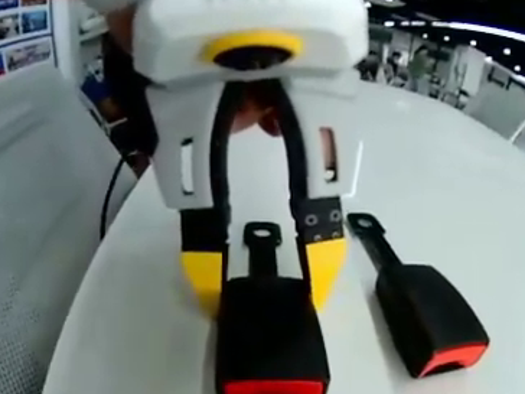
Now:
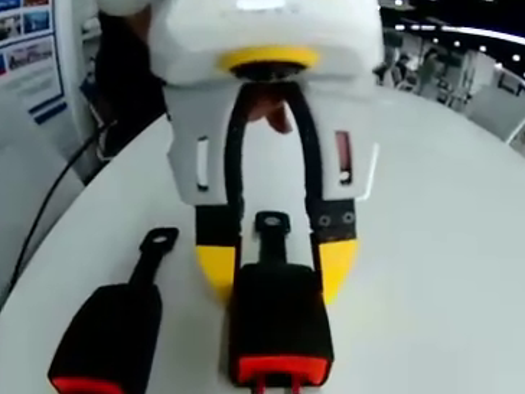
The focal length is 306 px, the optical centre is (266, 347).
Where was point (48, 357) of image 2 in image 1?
[160, 359]
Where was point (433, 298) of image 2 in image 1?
[508, 294]
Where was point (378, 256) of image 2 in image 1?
[461, 256]
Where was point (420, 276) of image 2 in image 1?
[495, 275]
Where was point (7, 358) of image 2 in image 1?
[93, 364]
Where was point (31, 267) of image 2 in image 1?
[97, 257]
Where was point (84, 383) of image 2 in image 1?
[269, 385]
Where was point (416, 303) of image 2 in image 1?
[499, 299]
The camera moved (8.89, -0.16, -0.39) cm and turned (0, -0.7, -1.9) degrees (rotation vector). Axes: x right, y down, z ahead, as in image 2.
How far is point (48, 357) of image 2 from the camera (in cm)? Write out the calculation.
Match in image 1: (160, 359)
Lens distortion: too large to triangulate
Depth by eye ≈ 16.7 cm
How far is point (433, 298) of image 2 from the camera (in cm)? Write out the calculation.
Match in image 1: (508, 294)
Lens distortion: too large to triangulate
Depth by eye ≈ 20.3 cm
